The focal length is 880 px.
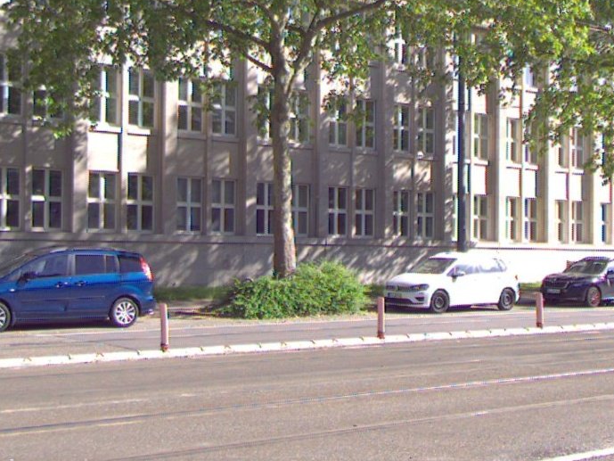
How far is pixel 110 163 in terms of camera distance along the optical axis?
29802 mm

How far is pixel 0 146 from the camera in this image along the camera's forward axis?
90.8 ft

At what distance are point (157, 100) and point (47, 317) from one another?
14.4 meters

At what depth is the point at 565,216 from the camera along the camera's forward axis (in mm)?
43201

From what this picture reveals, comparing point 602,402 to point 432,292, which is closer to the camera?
point 602,402

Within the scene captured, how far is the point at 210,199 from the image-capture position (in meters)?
32.5

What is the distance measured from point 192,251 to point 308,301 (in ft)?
34.0

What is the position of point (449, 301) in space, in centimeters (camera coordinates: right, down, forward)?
(386, 188, 2413)

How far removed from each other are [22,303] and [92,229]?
12.4 meters

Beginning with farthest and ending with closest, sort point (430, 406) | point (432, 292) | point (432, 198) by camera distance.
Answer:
point (432, 198), point (432, 292), point (430, 406)

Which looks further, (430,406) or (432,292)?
(432,292)

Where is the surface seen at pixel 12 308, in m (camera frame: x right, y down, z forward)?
(-5.88, 1.50, 17.25)

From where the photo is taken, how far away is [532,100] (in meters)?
37.0

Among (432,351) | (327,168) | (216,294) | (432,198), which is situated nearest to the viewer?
(432,351)

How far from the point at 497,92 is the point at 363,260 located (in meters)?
10.7

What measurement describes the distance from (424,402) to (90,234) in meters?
21.8

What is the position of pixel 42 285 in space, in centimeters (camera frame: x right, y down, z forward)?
(-537, 107, 1760)

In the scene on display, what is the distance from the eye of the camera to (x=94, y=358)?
12.0 metres

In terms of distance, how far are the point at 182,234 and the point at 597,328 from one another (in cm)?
1692

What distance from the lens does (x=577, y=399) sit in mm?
9210

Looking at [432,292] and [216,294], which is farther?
[216,294]

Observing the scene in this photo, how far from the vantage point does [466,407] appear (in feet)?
28.3

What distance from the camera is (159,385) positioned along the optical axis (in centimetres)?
990
